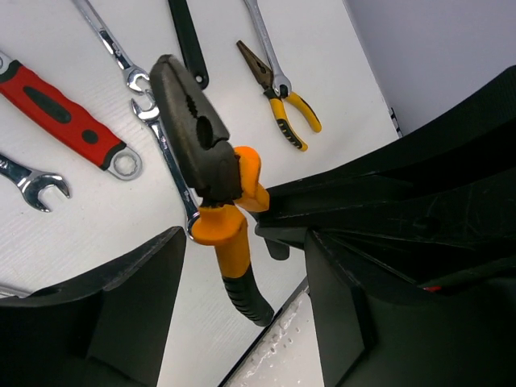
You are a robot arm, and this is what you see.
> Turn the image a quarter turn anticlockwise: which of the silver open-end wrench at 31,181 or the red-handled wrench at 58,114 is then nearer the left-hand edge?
the red-handled wrench
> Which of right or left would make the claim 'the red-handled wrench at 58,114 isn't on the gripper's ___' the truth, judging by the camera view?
right
